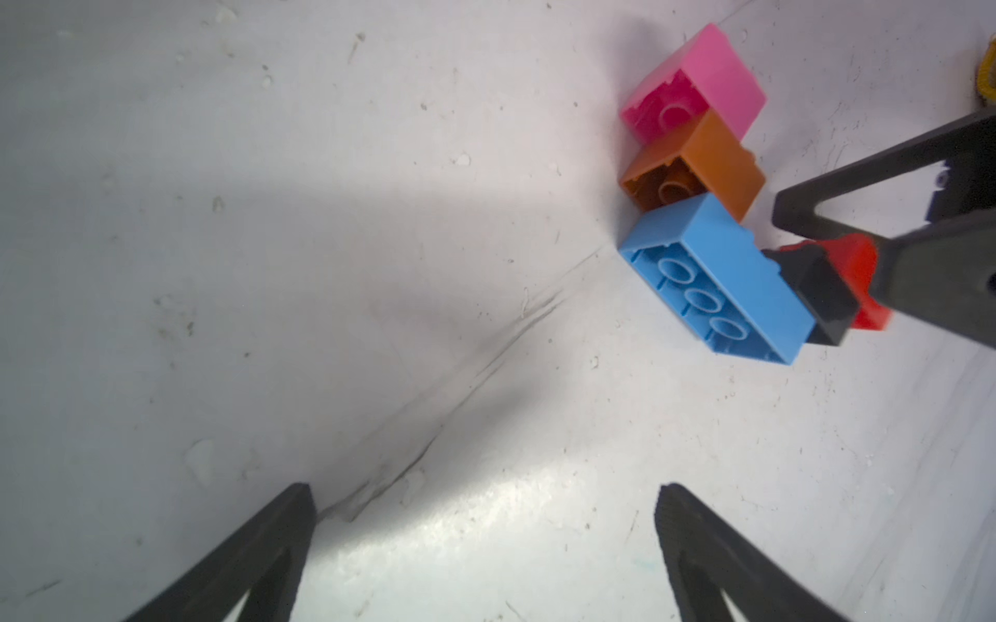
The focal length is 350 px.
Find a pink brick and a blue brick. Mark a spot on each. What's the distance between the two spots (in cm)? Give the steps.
Pink brick: pixel (703, 79), depth ~ 11.1 cm
Blue brick: pixel (693, 253), depth ~ 11.0 cm
Difference across the image ~ 5.3 cm
Depth difference = 11.1 - 11.0 = 0.1 cm
Distance = sqrt(difference across the image**2 + depth difference**2) = sqrt(5.3**2 + 0.1**2) = 5.3 cm
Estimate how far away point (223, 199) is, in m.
0.09
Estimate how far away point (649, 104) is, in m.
0.13
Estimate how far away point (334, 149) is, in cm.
9.9
